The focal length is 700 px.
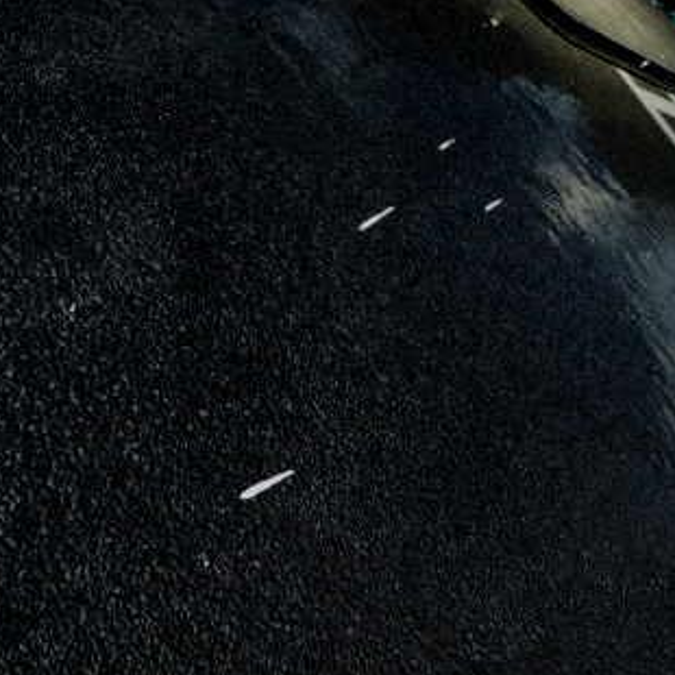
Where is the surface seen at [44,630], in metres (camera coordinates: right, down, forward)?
(-1.03, 1.01, 2.53)

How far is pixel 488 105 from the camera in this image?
803 centimetres

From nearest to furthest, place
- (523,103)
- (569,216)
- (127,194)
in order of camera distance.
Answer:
(127,194) → (569,216) → (523,103)

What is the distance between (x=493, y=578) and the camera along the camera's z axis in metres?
4.10

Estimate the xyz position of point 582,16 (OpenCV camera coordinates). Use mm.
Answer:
(4629, -6126, 12894)

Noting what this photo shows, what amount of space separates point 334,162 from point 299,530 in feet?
9.63

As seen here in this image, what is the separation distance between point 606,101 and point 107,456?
11.0 m

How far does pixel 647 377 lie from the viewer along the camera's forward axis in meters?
6.70

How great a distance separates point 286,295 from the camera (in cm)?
419

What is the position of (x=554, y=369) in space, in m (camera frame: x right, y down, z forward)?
(1.68, 0.20, 5.72)

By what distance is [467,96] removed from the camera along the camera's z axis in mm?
7761

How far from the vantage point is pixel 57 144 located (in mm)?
3620

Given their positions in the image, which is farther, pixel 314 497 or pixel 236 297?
pixel 236 297

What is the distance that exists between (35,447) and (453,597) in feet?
7.39

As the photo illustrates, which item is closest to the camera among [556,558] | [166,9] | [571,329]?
[556,558]

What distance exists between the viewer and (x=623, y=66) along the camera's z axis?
13.5 m

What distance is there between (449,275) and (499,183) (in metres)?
2.01

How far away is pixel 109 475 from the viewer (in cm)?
295

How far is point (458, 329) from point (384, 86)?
2806 millimetres

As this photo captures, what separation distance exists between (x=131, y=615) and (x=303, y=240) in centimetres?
253

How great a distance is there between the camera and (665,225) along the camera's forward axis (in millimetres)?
9605

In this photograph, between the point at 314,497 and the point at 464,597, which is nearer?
the point at 314,497

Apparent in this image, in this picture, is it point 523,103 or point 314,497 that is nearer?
point 314,497
